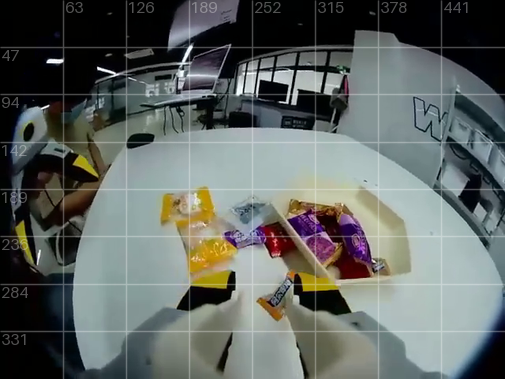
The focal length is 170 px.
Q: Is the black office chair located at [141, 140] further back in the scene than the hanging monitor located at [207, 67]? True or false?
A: False
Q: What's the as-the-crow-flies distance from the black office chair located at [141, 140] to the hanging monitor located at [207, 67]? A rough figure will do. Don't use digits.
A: Forty-five centimetres
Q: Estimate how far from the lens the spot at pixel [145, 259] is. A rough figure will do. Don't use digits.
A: Fourteen centimetres
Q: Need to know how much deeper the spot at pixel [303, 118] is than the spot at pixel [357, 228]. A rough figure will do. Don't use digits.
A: One hundred eighty-nine centimetres
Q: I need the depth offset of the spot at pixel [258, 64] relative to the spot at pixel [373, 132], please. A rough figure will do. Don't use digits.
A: Two hundred nineteen centimetres
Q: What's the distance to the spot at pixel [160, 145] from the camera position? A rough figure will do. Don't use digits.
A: Forty centimetres
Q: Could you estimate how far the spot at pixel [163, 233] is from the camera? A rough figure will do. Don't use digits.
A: Seventeen centimetres
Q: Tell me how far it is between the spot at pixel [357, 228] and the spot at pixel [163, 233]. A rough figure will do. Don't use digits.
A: Twenty-two centimetres
